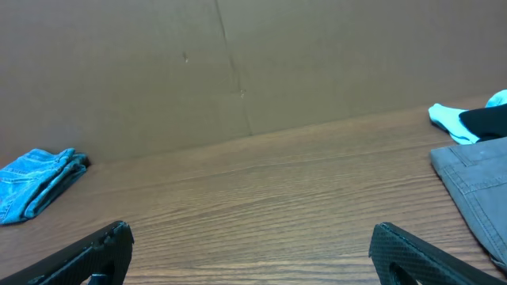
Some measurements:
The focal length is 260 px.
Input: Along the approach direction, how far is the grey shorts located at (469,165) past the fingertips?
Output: 21.7 cm
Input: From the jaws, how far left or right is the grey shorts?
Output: right: 28.1 cm
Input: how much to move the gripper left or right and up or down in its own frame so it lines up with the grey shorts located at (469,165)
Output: right: 28.1 cm; down: 9.3 cm
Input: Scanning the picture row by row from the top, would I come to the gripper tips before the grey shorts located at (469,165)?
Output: no
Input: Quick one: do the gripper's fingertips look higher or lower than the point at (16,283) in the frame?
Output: higher
